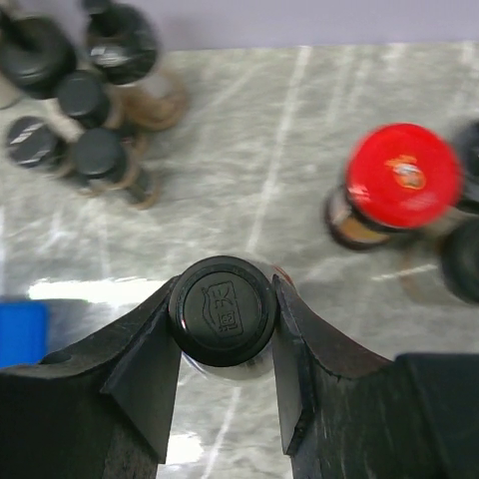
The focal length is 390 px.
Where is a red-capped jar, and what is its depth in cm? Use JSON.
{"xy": [403, 175], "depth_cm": 23.6}
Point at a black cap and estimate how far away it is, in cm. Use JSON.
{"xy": [224, 301], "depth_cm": 11.6}
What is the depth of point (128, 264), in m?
0.379
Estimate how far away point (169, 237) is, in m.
0.380
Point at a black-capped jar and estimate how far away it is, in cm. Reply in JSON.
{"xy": [110, 169], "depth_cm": 28.6}
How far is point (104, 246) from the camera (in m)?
0.383
